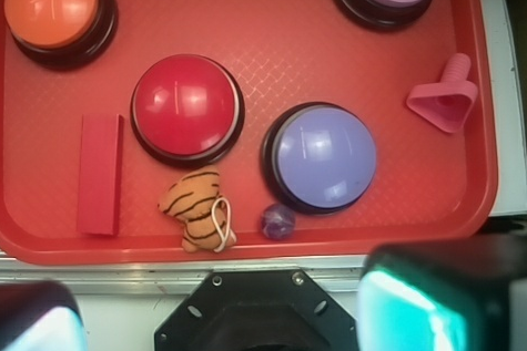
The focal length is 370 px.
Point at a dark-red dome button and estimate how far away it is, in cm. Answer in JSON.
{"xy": [186, 109], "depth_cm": 25.3}
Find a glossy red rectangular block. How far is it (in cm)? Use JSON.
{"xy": [100, 174], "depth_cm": 27.0}
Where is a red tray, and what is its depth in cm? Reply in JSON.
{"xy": [243, 1], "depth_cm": 29.2}
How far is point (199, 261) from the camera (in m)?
0.276
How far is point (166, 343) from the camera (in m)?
0.265
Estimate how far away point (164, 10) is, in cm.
29.1
